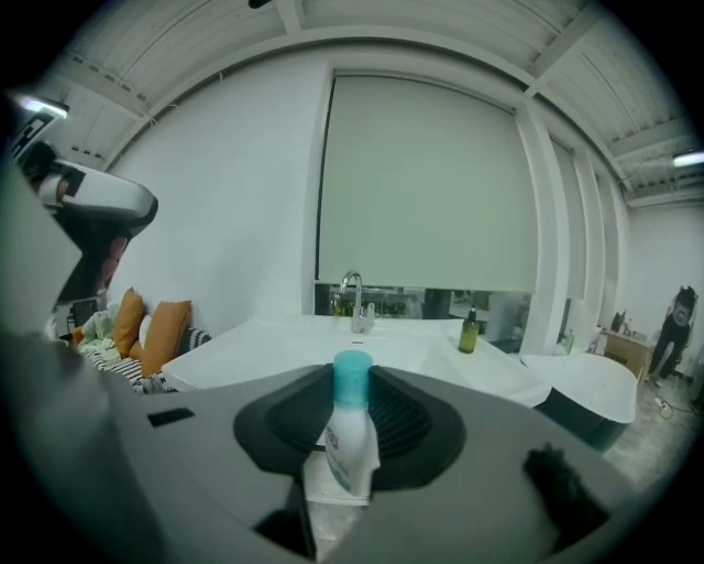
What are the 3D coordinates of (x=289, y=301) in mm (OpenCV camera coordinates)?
(-301, 83, 714)

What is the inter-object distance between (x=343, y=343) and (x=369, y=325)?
0.119m

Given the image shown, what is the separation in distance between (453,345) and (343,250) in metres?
0.673

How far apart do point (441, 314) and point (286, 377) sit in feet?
3.375

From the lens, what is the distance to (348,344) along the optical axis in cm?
60.8

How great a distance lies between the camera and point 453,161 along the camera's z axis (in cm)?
78.0

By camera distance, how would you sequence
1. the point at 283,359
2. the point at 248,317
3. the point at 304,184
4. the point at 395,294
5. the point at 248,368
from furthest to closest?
the point at 395,294 → the point at 248,317 → the point at 304,184 → the point at 283,359 → the point at 248,368

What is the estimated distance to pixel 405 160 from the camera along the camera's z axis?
2.603 ft

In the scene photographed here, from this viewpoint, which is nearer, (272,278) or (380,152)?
(272,278)

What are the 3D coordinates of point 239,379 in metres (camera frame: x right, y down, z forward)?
(-0.313, 0.258, 0.351)

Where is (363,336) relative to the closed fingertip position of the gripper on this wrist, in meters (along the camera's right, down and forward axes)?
(0.035, 0.159, 0.529)

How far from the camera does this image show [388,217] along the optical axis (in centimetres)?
83.2

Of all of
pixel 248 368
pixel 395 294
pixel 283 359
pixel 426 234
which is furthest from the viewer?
pixel 395 294

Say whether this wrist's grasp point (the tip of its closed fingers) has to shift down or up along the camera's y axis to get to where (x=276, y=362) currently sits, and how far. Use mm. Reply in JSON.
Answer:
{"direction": "down", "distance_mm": 210}

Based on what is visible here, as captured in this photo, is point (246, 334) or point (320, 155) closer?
point (246, 334)

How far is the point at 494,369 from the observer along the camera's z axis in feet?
1.231

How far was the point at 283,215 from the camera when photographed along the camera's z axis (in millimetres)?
674

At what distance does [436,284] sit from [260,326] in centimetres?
90.4

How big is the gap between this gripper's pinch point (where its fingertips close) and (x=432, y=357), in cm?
56.3

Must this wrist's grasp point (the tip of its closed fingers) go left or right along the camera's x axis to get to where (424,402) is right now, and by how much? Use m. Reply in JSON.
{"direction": "right", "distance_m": 0.036}

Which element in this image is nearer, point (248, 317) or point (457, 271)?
point (248, 317)

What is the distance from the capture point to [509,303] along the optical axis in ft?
3.903

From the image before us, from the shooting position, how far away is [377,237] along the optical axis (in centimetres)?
84.4

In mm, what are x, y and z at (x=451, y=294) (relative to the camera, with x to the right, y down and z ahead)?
(576, 71, 921)

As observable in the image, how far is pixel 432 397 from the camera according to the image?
0.062 metres

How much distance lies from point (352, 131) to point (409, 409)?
1.200 metres

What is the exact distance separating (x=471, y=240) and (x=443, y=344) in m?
0.627
